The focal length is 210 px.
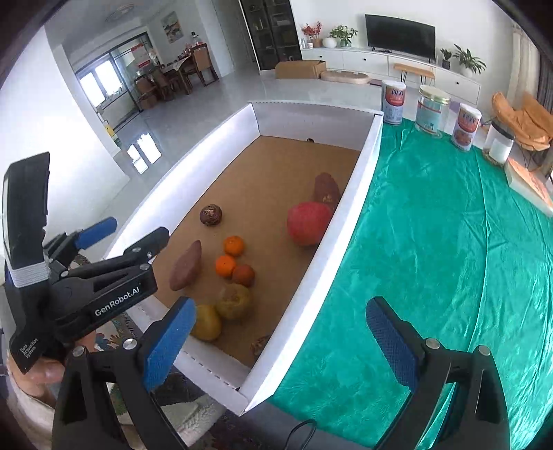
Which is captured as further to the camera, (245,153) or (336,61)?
(336,61)

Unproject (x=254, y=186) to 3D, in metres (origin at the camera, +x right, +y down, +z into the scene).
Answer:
(-0.047, -0.096, 0.388)

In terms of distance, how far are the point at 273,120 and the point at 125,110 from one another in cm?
498.1

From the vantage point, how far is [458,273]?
23.1cm

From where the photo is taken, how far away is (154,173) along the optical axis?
1.651 meters

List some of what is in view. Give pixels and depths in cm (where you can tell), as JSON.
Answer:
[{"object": "green cloth", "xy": [449, 242], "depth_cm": 25.8}, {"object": "brownish round fruit", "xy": [234, 300], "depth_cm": 25.3}, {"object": "flat box", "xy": [529, 187]}]

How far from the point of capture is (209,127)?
1.872 metres

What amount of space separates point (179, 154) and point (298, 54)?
2.237 m

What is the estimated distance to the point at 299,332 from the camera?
0.180 meters

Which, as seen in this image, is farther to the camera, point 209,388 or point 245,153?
point 245,153

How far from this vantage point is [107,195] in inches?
59.83

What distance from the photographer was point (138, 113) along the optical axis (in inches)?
133.24

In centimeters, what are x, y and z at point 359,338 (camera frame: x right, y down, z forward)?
(9.7, 12.2, 22.5)

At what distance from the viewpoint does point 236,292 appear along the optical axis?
25.9 cm

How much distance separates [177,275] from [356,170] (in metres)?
0.280

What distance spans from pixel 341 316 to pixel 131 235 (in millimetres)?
326

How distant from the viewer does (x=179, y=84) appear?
291.2 cm
